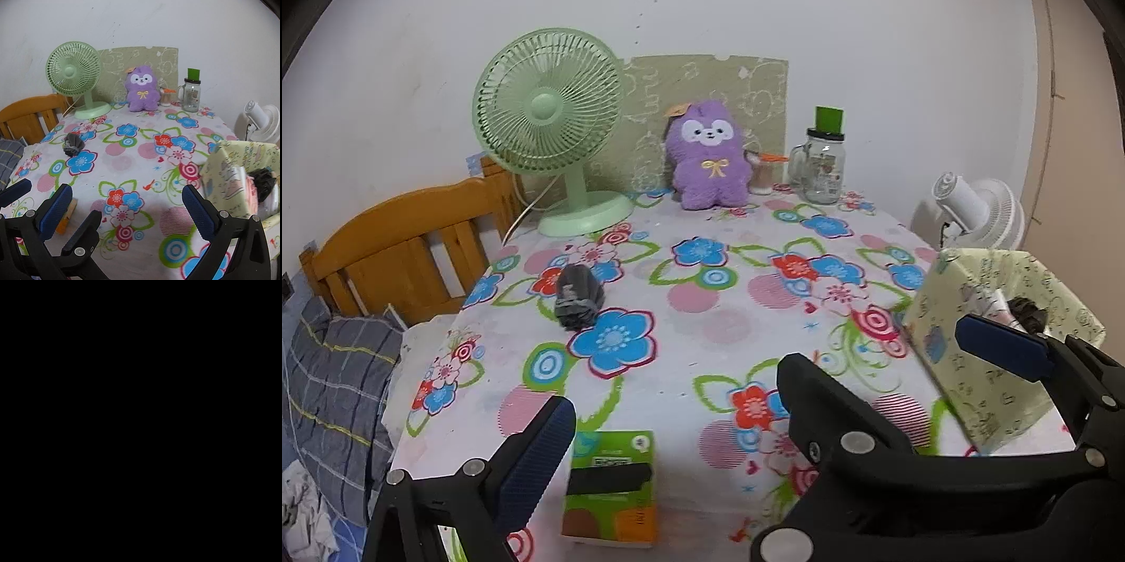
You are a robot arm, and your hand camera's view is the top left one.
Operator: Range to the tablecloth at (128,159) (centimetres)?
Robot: ~30.6 cm.
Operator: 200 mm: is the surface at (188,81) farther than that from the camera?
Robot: Yes.
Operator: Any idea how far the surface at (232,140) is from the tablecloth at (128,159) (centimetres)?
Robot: ~34.9 cm.
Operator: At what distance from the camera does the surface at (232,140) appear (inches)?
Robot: ~14.4 in.
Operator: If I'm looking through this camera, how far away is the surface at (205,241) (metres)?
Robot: ~0.143 m.
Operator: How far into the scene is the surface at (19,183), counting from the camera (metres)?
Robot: ~0.102 m.
